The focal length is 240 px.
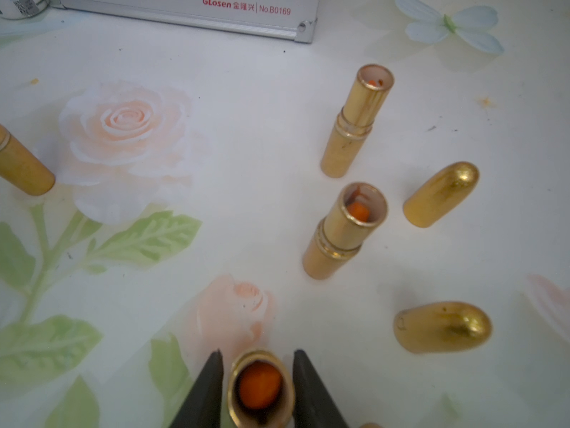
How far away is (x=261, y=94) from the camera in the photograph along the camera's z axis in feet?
0.625

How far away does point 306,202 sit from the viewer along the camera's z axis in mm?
152

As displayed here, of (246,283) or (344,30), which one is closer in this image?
(246,283)

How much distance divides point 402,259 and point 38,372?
18.9 cm

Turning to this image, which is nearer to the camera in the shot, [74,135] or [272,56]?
[74,135]

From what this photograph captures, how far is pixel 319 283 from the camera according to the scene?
0.130 m

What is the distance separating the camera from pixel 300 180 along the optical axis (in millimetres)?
158

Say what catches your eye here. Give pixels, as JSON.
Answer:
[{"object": "uncapped tube", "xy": [260, 390]}]

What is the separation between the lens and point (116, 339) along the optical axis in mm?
104

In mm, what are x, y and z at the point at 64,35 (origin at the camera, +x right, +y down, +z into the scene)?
(-197, -148, 196)

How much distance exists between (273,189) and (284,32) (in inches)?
6.02

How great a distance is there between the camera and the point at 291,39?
0.227 meters

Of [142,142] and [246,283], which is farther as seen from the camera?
[142,142]

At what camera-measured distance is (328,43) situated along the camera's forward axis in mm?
229

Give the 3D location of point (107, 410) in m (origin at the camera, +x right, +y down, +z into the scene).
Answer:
(-0.077, 0.079, 0.092)

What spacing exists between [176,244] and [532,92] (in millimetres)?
301

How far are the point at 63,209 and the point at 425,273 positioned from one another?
211 mm

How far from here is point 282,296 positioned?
0.124 metres
